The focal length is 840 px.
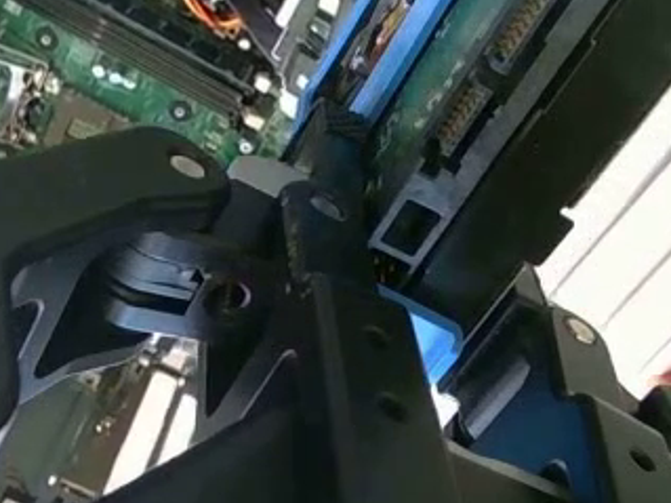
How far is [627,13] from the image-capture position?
0.11m

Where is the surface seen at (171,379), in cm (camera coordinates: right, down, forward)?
(-10.3, 8.1, 53.1)

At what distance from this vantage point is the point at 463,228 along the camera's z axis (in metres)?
0.13

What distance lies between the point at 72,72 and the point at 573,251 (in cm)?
29.2

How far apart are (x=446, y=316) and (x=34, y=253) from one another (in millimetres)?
68

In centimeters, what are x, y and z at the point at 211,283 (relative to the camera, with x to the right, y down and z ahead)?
(-1.6, 0.4, 11.1)

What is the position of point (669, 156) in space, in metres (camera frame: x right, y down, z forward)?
(0.180, -0.051, 0.443)

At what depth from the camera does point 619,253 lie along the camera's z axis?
47.7cm

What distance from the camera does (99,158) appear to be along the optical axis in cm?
10.6

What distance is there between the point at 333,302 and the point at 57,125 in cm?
38.4

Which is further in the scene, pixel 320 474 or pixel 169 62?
pixel 169 62

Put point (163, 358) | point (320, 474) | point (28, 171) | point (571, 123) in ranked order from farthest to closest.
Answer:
1. point (163, 358)
2. point (571, 123)
3. point (28, 171)
4. point (320, 474)

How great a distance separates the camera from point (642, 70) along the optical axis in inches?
4.45

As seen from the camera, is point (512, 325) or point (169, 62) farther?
point (169, 62)

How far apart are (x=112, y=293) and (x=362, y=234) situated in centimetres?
3.6

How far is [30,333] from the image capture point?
9.6 centimetres

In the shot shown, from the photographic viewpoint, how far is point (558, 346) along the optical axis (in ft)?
0.39

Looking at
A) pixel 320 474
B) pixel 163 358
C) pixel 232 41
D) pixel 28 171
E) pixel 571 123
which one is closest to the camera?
pixel 320 474

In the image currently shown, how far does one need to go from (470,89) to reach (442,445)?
0.06 meters

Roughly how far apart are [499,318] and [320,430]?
0.06 m

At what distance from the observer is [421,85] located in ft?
0.45

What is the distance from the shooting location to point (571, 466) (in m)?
0.10

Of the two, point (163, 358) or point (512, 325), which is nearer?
point (512, 325)
